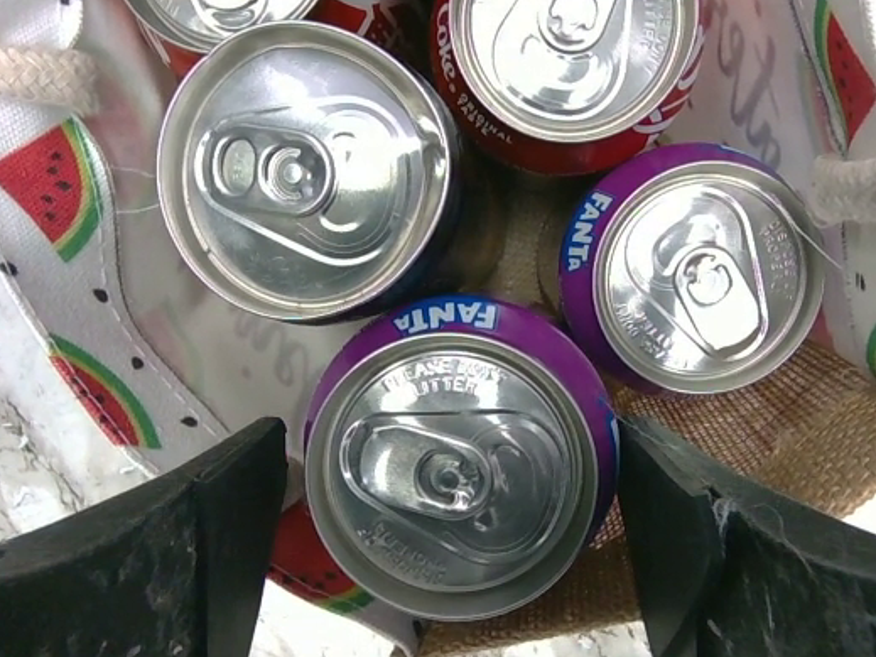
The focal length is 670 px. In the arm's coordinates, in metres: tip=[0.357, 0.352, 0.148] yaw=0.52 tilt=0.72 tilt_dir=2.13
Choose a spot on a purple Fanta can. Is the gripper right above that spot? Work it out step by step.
Purple Fanta can: at (692, 259)
Going straight down, the gripper lands at: (450, 427)
Offset right in the image: about 0.055 m
Offset up in the image: about 0.038 m
Image right, in the arm's axes = (cos(yaw), sin(yaw)) = (cos(0.52), sin(0.52)) = (0.868, 0.497)
Image up, in the arm's axes = (-sin(yaw), cos(yaw)) = (-0.497, 0.868)
Move = offset right * image right + offset up * image up = 0.055 * (0.868, 0.497) + 0.038 * (-0.497, 0.868) = (0.029, 0.060) m
Target = tip + move = (0.357, 0.352) + (0.029, 0.060) = (0.386, 0.412) m
Distance to move = sqrt(0.029^2 + 0.060^2) = 0.067 m
Lined up (within 0.02 m)? 0.067 >= 0.02, so no
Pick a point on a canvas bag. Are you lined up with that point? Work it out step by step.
Canvas bag: at (48, 73)
Going straight down, the gripper lands at: (450, 427)
Offset right in the image: about -0.085 m
Offset up in the image: about 0.076 m
Image right, in the arm's axes = (cos(yaw), sin(yaw)) = (cos(0.52), sin(0.52)) = (0.868, 0.497)
Image up, in the arm's axes = (-sin(yaw), cos(yaw)) = (-0.497, 0.868)
Move = offset right * image right + offset up * image up = -0.085 * (0.868, 0.497) + 0.076 * (-0.497, 0.868) = (-0.112, 0.024) m
Target = tip + move = (0.357, 0.352) + (-0.112, 0.024) = (0.245, 0.376) m
Distance to move = sqrt((-0.112)^2 + 0.024^2) = 0.115 m
Lined up (within 0.02 m)? 0.115 >= 0.02, so no
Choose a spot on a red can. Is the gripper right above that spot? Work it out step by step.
Red can: at (569, 46)
Going straight down, the gripper lands at: (450, 427)
Offset right in the image: about 0.026 m
Offset up in the image: about 0.083 m
Image right, in the arm's axes = (cos(yaw), sin(yaw)) = (cos(0.52), sin(0.52)) = (0.868, 0.497)
Image up, in the arm's axes = (-sin(yaw), cos(yaw)) = (-0.497, 0.868)
Move = offset right * image right + offset up * image up = 0.026 * (0.868, 0.497) + 0.083 * (-0.497, 0.868) = (-0.019, 0.085) m
Target = tip + move = (0.357, 0.352) + (-0.019, 0.085) = (0.338, 0.437) m
Distance to move = sqrt((-0.019)^2 + 0.085^2) = 0.087 m
Lined up (within 0.02 m)? 0.087 >= 0.02, so no
